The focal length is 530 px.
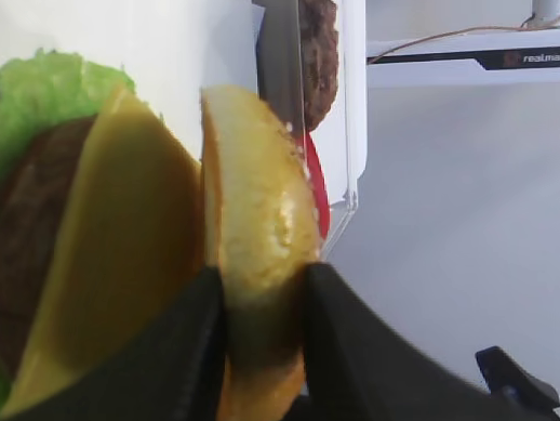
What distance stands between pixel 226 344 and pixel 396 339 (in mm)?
40

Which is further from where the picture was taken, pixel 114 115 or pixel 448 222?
pixel 448 222

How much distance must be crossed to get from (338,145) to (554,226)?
1.477 meters

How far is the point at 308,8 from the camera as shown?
0.281 meters

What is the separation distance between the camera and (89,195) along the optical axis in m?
0.126

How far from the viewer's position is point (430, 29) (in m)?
1.492

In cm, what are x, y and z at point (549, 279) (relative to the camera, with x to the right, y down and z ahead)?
(84.2, 21.6, 171.0)

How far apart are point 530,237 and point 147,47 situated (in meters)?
1.694

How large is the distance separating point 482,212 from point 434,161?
8.70 inches

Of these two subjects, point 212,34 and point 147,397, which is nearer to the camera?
point 147,397

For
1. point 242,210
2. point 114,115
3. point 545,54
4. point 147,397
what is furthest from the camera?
point 545,54

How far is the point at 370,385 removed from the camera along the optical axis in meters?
0.070

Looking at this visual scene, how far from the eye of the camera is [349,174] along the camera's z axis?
17.64 inches

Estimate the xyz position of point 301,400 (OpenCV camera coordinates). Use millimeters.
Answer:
(20, 179, 504)

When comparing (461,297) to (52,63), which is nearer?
(52,63)

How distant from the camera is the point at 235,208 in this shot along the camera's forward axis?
11.1 cm

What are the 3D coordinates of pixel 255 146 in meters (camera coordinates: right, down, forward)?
(-0.006, -0.015, 0.120)

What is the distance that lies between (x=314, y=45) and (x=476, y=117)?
151.3 cm

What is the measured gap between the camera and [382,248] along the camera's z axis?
6.213 feet

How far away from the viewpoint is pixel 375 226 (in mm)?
1882

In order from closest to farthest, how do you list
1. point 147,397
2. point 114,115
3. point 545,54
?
point 147,397 < point 114,115 < point 545,54

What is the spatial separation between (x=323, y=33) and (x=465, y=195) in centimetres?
156.0

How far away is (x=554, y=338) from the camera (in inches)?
69.23
